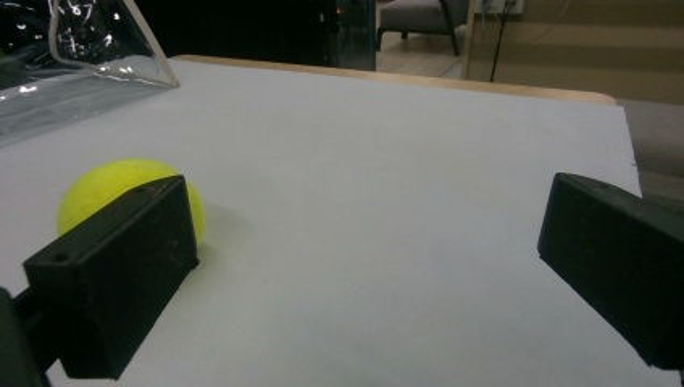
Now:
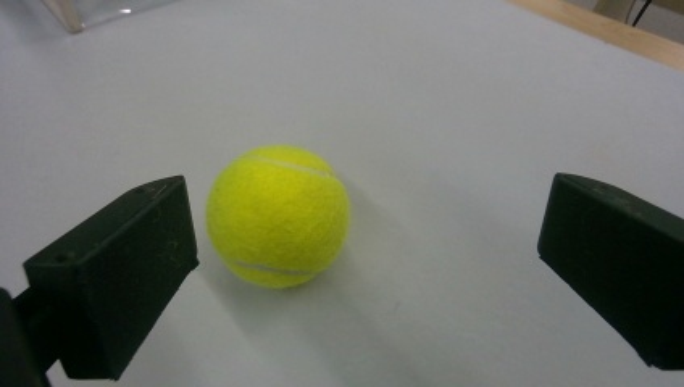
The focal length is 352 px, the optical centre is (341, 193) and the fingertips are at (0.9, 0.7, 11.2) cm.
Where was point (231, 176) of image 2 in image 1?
[78, 181]
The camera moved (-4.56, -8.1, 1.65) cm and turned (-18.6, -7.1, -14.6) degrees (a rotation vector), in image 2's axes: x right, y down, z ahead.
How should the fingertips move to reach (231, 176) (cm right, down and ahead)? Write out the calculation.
In image 1: (78, 181)
Lens distortion: small
With the camera's turn undone = (78, 181) rotated by (18.6, 7.1, 14.6) degrees = (146, 4)
Shift in y = 4 − 176 = -172 px
Pixels from centre = 4 − 193 = -189 px
Depth = (focal length × move down − pixels from centre × move ahead) ÷ shift = (352 × (-8.1) − (-189) × 1.65) ÷ (-172) = (-2851.2 − (-311.85)) ÷ (-172) = -2539.35 ÷ (-172) = 14.8 cm
Right of the camera = (x − centre x) × depth ÷ focal length = (231 − 341) × 14.8 ÷ 352 = -4.6 cm
Down from the camera = (y − centre y) × depth ÷ focal length = (176 − 193) × 14.8 ÷ 352 = -0.7 cm
From the fingertips = (right, down, depth) − fingertips = (-4.6, -0.7, 14.8) − (0.9, 0.7, 11.2) = (-5.5, -1.4, 3.6) cm
Between the fingers? no
